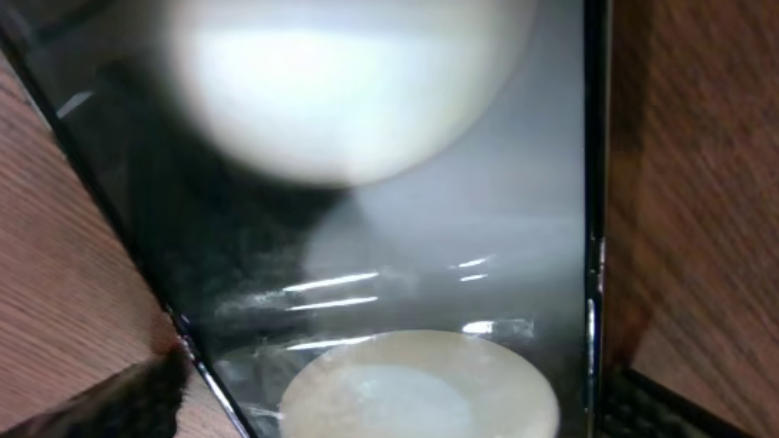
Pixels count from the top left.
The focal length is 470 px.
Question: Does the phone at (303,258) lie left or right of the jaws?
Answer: left

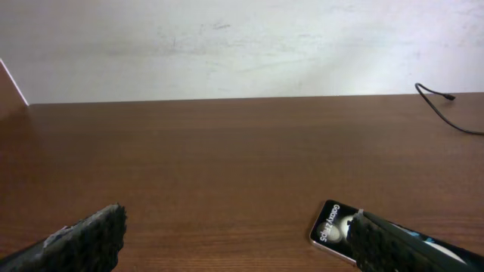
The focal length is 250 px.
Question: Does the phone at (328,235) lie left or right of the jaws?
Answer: right

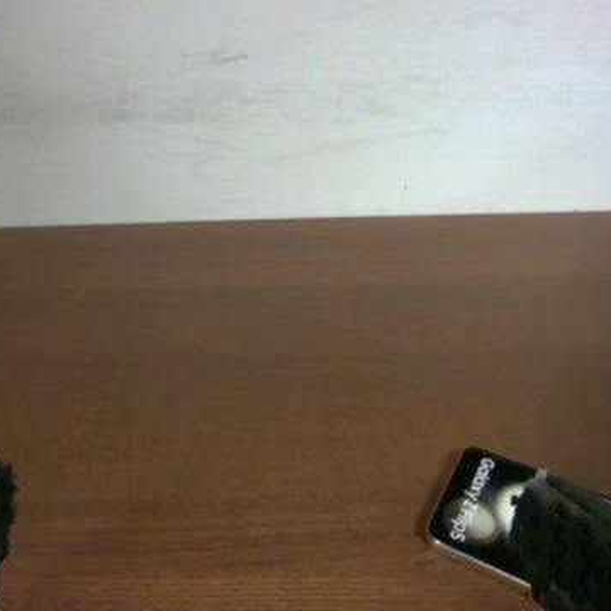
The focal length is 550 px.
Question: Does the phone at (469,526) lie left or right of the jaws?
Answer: right

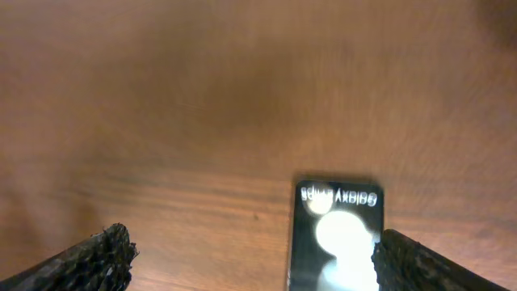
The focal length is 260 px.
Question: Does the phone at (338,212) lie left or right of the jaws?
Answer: right

